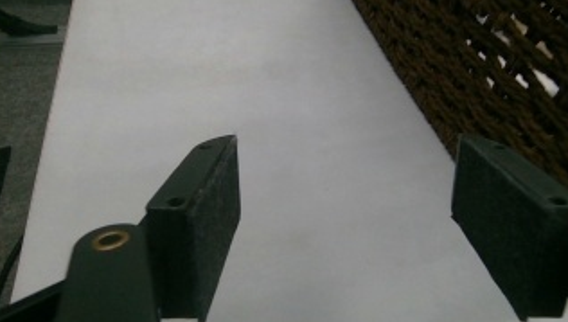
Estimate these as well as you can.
Looking at the point at (171, 60) and the point at (329, 209), the camera sits closer to the point at (329, 209).
The point at (38, 277) appears at a camera distance of 0.156 m.
The distance of the point at (171, 60) from the point at (272, 299) is about 0.153 m.
The point at (329, 209) and the point at (168, 245) are 0.118 m apart.
Looking through the camera, the point at (168, 245) is about 0.072 m away.
